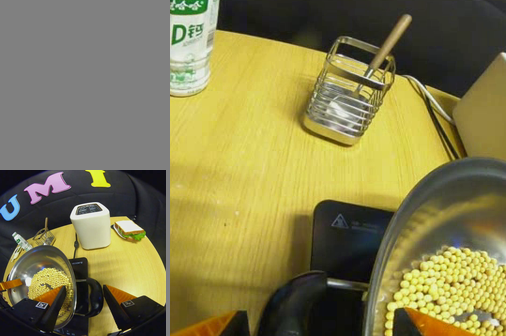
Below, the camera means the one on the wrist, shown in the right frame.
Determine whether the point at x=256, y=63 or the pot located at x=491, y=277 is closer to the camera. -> I'd say the pot located at x=491, y=277.
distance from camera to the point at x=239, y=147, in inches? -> Somewhere near 12in.
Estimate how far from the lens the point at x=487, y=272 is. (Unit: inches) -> About 9in.
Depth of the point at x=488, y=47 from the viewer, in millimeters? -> Roughly 592mm from the viewpoint.
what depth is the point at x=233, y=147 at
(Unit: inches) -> Looks like 12in.
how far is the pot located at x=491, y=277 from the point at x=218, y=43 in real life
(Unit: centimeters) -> Looks like 51cm.
